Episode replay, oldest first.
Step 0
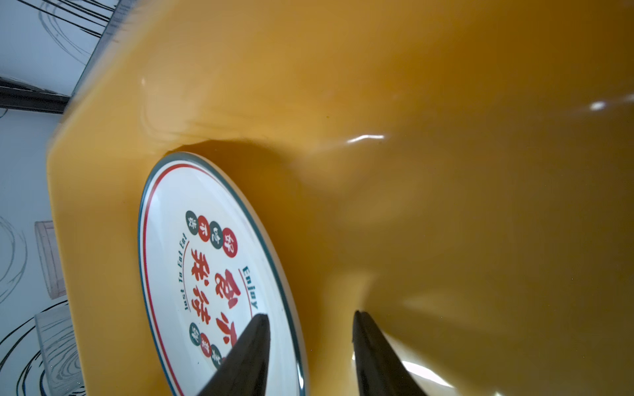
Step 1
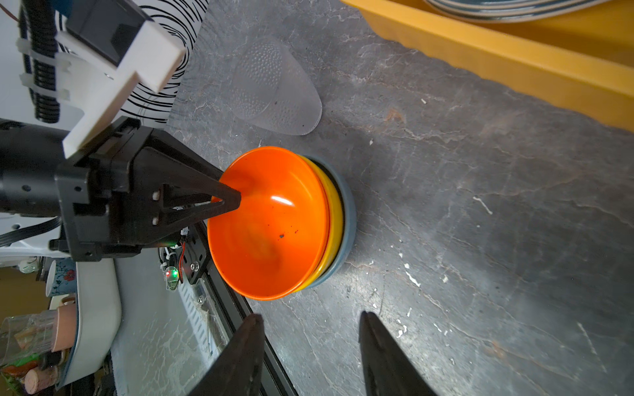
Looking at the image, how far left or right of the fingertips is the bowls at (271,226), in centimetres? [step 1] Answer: 3.6 cm to the left
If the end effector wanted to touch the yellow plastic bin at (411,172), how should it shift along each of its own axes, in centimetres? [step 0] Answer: 3.8 cm to the right, 5.9 cm up, 1.3 cm forward
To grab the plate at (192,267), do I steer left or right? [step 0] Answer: left
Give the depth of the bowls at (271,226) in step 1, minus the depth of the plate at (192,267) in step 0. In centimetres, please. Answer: 4.4 cm
